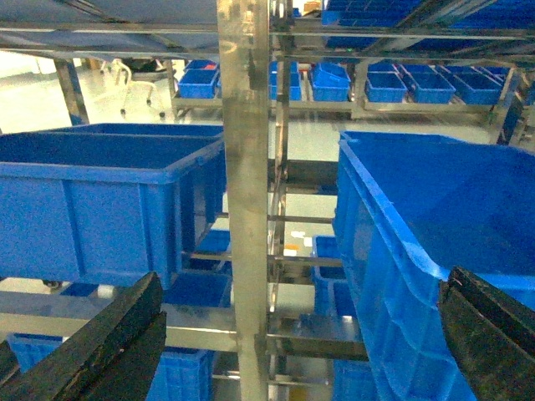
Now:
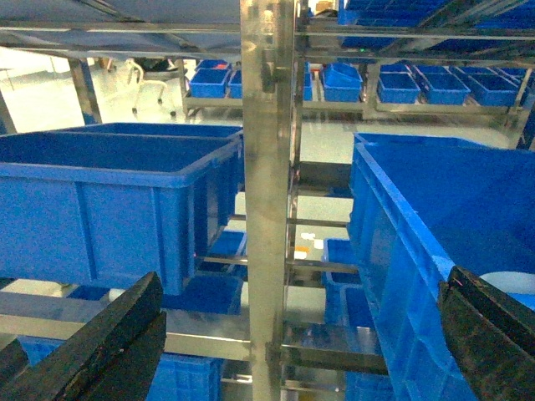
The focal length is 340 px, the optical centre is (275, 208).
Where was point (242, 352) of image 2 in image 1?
[229, 343]
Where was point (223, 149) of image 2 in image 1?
[209, 147]
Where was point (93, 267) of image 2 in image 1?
[81, 264]
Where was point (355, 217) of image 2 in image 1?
[339, 212]
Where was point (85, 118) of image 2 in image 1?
[72, 119]
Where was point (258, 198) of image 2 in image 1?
[240, 191]
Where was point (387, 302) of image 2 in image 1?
[367, 290]
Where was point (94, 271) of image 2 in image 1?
[82, 268]
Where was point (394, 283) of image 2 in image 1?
[372, 272]
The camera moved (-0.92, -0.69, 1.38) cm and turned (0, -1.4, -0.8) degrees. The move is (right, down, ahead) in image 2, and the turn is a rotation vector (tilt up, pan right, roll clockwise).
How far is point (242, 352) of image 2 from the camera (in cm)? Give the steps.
Same point in image 1: (229, 343)
Lens distortion: small
Without the rotation = (229, 343) rotated by (0, 1.4, 0.8) degrees = (236, 342)
Disparity in y = 342 - 352 = -10 px
Pixels from centre = 342 - 208 = 134 px
Depth = (focal length · move down - pixels from centre · move ahead) / disparity = (340 · (-0.69) - 134 · 1.38) / (-10) = (-234.6 - 184.92) / (-10) = -419.52 / (-10) = 42.0 cm
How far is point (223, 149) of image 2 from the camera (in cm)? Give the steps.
Same point in image 1: (209, 147)
Lens distortion: small
Without the rotation = (209, 147) rotated by (0, 1.4, 0.8) degrees = (218, 146)
Disparity in x = 218 - 223 = -5 px, too small to triangulate
Depth ≈ 60.2 cm
